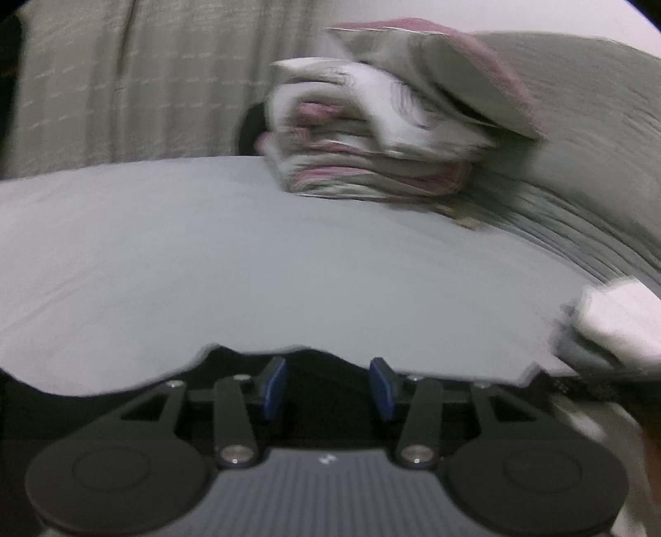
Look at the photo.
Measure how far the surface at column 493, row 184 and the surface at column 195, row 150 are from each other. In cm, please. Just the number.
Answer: 181.2
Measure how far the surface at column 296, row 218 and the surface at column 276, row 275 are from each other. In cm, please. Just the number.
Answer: 20.1
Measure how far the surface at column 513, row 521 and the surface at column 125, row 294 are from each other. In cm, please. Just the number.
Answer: 30.9
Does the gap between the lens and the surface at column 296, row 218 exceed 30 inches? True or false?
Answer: False
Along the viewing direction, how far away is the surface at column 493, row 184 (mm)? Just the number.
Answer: 689
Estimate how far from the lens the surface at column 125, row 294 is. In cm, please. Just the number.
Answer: 24.6
